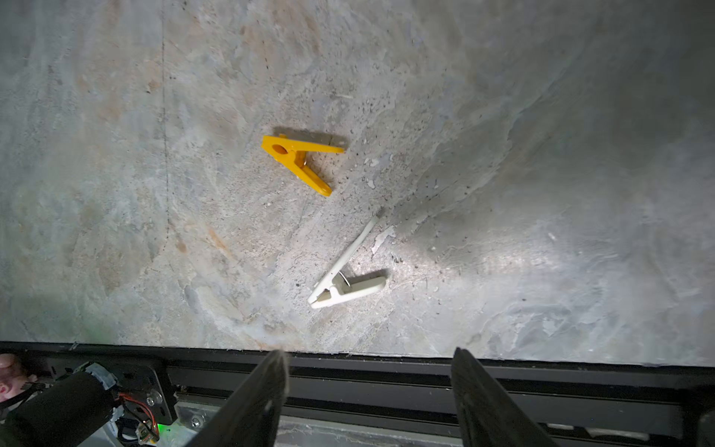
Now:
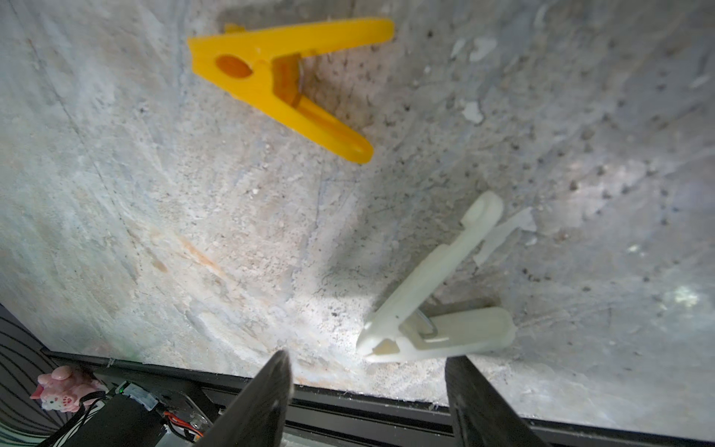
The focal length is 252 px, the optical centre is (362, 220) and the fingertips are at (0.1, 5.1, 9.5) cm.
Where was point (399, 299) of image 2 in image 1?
[334, 266]
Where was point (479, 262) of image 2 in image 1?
[373, 251]
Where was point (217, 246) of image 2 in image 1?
[232, 235]
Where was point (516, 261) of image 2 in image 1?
[388, 251]
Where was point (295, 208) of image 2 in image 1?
[289, 215]
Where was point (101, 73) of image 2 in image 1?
[201, 132]
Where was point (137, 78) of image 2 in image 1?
[222, 139]
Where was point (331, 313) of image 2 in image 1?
[295, 284]
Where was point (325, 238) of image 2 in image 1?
[301, 234]
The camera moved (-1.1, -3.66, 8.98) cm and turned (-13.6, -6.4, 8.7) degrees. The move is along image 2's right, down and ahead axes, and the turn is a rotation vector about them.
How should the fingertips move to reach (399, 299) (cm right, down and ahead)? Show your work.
Same point in image 1: (334, 266)
Lens distortion: small
Corrected for the turn = (334, 266) rotated by (13.6, 6.4, -8.7) degrees = (365, 207)
Disparity in y = 207 - 299 = -92 px
Pixels from centre = 207 - 220 = -13 px
Depth = (focal length * move down - pixels from centre * move ahead) / disparity = (252 * (-3.66) - (-13) * 8.98) / (-92) = (-922.32 - (-116.74)) / (-92) = -805.58 / (-92) = 8.8 cm
Right of the camera ~ 1.3 cm
Down from the camera ~ 2.5 cm
From the fingertips = (right, down, depth) - fingertips = (1.3, 2.5, 8.8) - (0.1, 5.1, 9.5) = (1.2, -2.6, -0.7) cm
Would closing now pinch that exact spot? no
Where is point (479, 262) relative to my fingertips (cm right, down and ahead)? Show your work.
Same point in image 1: (373, 251)
Lens distortion: small
Corrected for the turn = (373, 251) rotated by (13.6, 6.4, -8.7) degrees = (402, 187)
Disparity in x = 402 - 479 = -77 px
Pixels from centre = 402 - 362 = 40 px
Depth = (focal length * move right - pixels from centre * move ahead) / disparity = (252 * (-1.1) - 40 * 8.98) / (-77) = (-277.2 - 359.2) / (-77) = -636.4 / (-77) = 8.3 cm
Right of the camera = (x - centre x) * depth / focal length = (479 - 362) * 8.3 / 252 = 3.9 cm
Down from the camera = (y - centre y) * depth / focal length = (262 - 220) * 8.3 / 252 = 1.4 cm
From the fingertips = (right, down, depth) - fingertips = (3.9, 1.4, 8.3) - (0.1, 5.1, 9.5) = (3.8, -3.7, -1.2) cm
Would closing now pinch that exact spot? no
